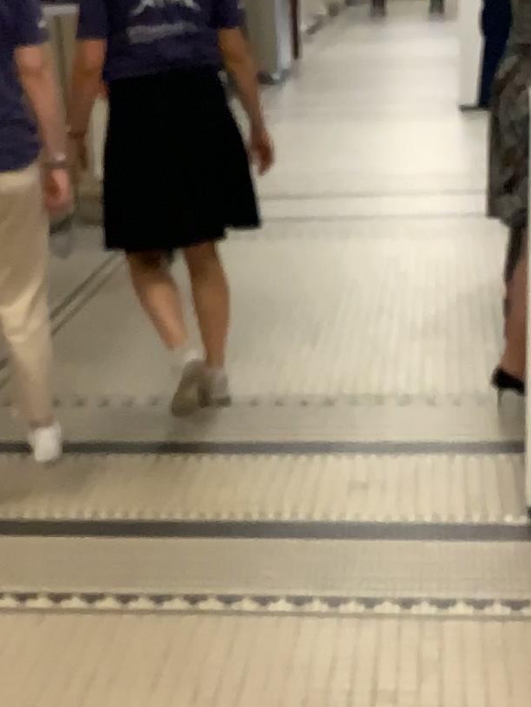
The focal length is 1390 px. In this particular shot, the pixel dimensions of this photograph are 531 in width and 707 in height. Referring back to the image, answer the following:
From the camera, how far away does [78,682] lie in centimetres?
276

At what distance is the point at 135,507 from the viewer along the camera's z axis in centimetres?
358

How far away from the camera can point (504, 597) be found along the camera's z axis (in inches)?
119

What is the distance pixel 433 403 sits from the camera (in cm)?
420

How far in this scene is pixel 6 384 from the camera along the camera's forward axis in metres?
3.99

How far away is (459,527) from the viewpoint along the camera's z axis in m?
3.38

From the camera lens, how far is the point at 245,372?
181 inches
